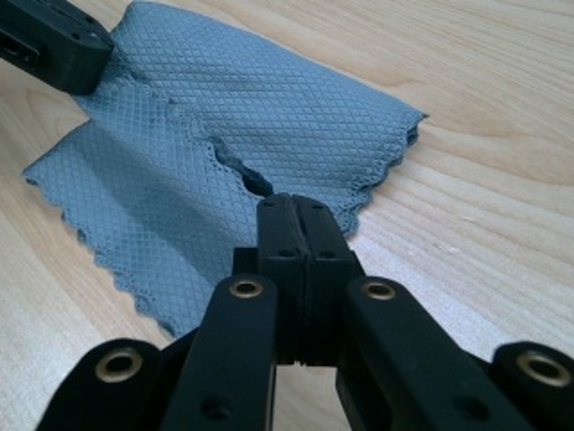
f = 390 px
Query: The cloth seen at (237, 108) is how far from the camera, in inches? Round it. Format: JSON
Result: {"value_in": 5}
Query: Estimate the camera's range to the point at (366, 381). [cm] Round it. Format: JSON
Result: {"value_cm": 7}
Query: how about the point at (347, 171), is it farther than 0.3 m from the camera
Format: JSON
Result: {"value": false}
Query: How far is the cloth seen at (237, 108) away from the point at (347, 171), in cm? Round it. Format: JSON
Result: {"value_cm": 5}
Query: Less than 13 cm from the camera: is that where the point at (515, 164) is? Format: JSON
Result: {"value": false}
